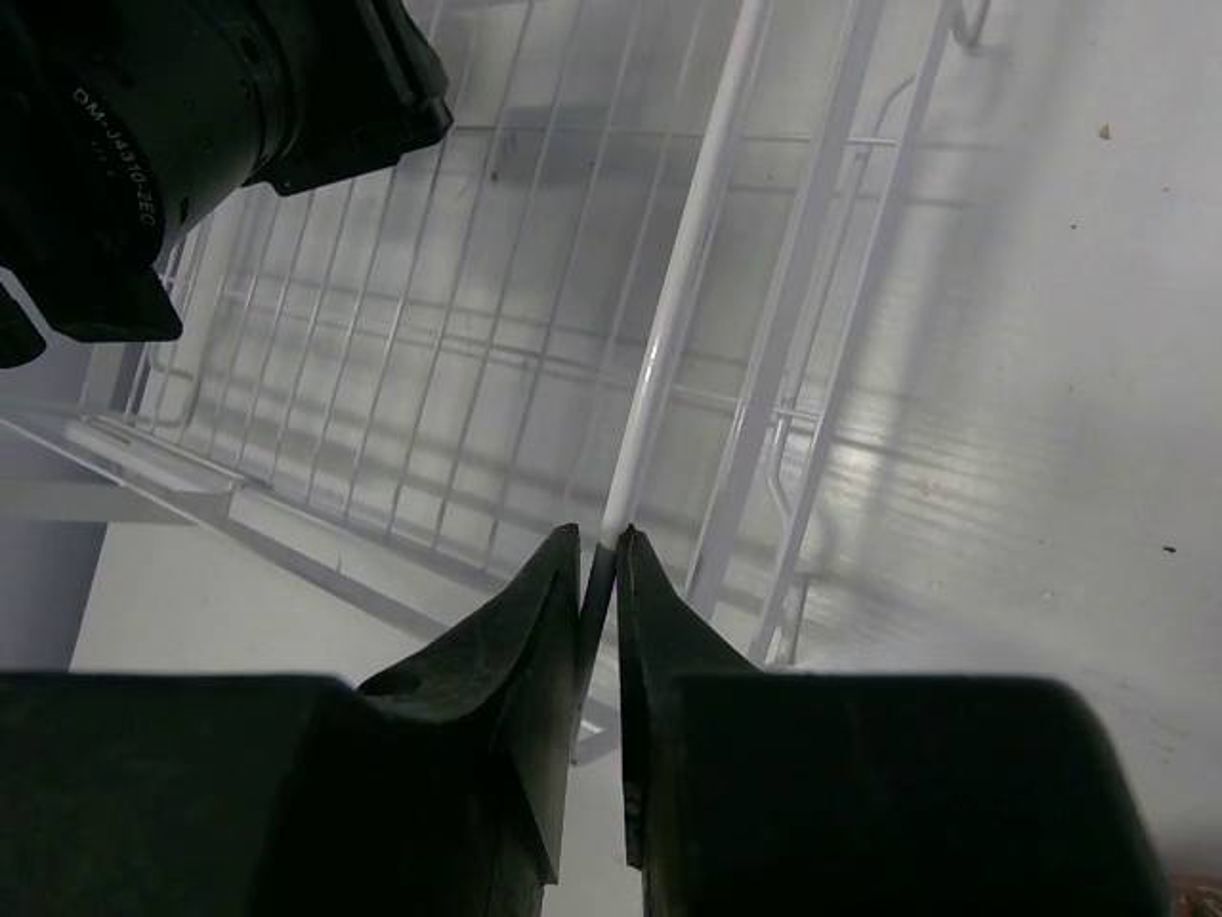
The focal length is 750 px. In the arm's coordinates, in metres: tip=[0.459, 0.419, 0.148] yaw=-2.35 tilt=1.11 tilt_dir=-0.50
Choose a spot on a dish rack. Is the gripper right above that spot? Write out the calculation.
Dish rack: at (583, 316)
Spot straight below the gripper: (798, 560)
Offset right in the picture ≈ -0.088 m
Offset up in the picture ≈ 0.103 m
Picture right, in the arm's axes = (cos(yaw), sin(yaw)) = (cos(-2.35), sin(-2.35)) = (-0.703, -0.711)
Picture up, in the arm's axes = (-sin(yaw), cos(yaw)) = (0.711, -0.703)
Move = offset right * picture right + offset up * picture up = -0.088 * (-0.703, -0.711) + 0.103 * (0.711, -0.703) = (0.135, -0.010) m
New position = tip + move = (0.459, 0.419) + (0.135, -0.010) = (0.594, 0.409) m
Distance to move = sqrt(0.135^2 + (-0.010)^2) = 0.135 m
Lined up (within 0.02 m)? 0.135 >= 0.02, so no
